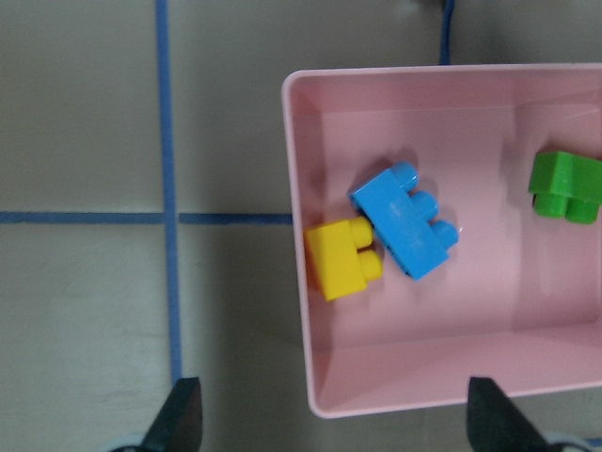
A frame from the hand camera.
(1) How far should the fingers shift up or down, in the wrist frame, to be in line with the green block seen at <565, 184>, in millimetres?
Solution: 70 up
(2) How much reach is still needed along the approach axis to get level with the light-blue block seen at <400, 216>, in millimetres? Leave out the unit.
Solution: 220
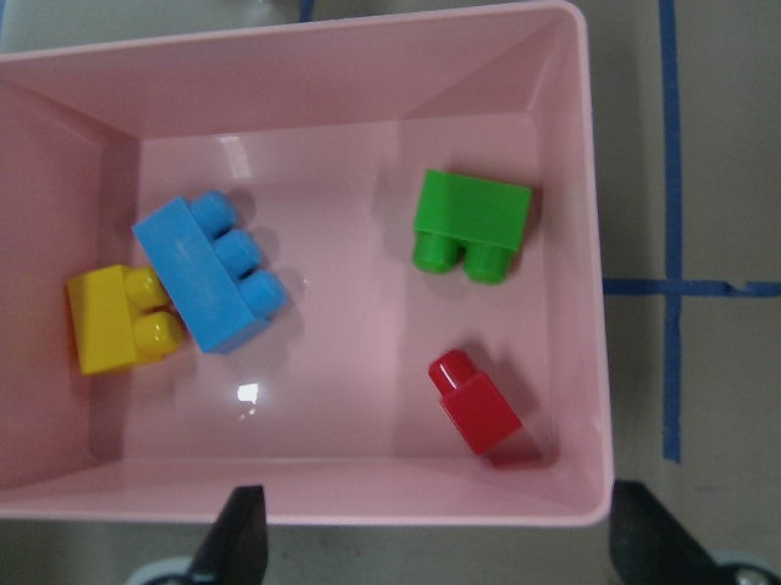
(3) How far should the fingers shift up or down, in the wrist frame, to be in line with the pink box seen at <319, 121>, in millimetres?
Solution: 147 up
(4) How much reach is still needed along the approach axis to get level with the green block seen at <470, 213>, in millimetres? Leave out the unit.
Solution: 181
